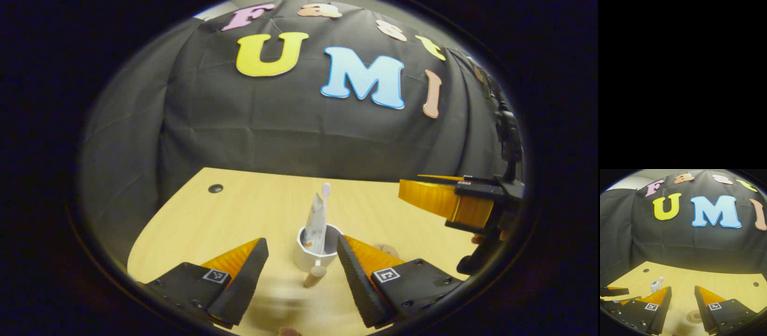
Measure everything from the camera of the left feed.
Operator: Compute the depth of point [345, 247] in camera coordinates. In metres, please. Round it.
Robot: 0.11
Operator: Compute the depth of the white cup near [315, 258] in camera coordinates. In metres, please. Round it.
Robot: 0.21
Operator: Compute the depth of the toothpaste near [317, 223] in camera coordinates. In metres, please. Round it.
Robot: 0.23
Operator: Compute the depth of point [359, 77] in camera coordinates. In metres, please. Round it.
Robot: 0.53
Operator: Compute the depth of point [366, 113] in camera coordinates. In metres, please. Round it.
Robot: 0.59
